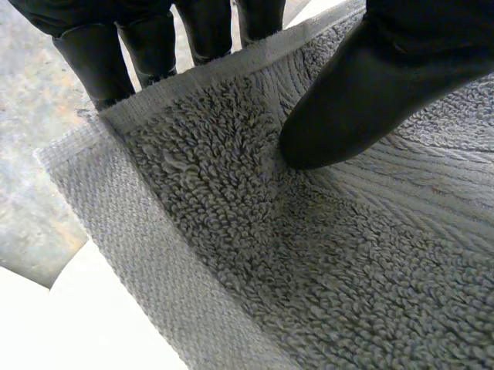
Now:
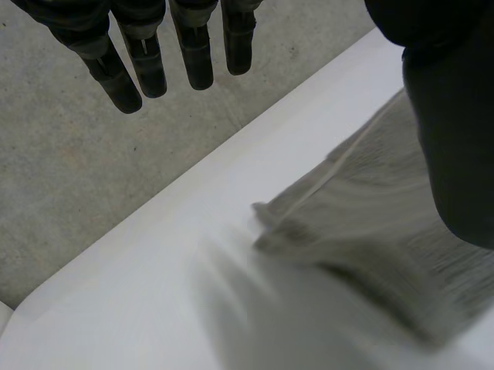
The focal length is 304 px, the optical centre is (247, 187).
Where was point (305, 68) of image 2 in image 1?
out of view
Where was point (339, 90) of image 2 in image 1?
out of view
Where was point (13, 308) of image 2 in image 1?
[49, 287]
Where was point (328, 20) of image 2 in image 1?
out of view
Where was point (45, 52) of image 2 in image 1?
out of view
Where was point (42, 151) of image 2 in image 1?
[37, 109]
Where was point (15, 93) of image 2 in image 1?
out of view
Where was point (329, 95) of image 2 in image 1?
out of view
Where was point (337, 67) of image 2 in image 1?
out of view
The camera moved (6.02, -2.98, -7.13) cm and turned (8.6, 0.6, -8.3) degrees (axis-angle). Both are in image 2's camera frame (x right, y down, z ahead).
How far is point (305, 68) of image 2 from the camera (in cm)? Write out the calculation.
Same point in image 1: out of view, so can't triangulate
Depth by eye ≈ 73.2 cm
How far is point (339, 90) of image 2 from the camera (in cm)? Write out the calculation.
Same point in image 1: out of view, so can't triangulate
Depth by eye ≈ 55.9 cm
